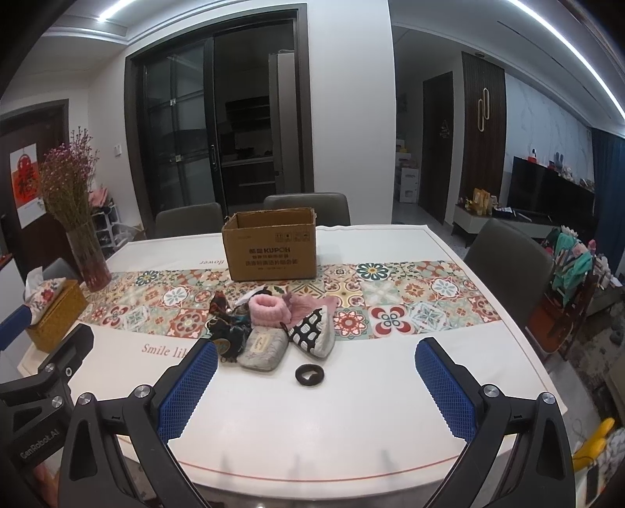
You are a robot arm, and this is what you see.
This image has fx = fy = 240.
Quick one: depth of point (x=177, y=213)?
about 967 mm
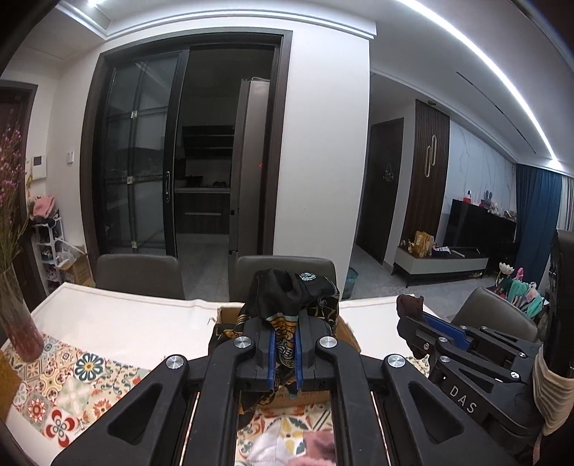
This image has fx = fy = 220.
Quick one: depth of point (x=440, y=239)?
about 2595 mm
